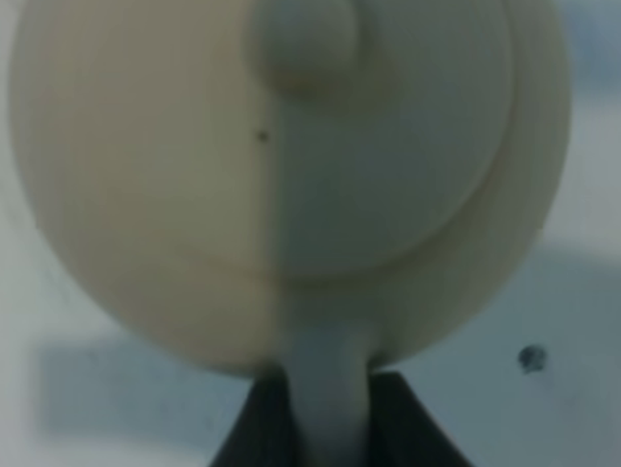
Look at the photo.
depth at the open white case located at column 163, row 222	not in the image
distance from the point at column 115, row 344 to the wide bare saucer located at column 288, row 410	no wide bare saucer in this image
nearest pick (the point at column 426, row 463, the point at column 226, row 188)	the point at column 426, row 463
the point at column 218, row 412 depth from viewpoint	206 millimetres
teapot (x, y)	column 290, row 128
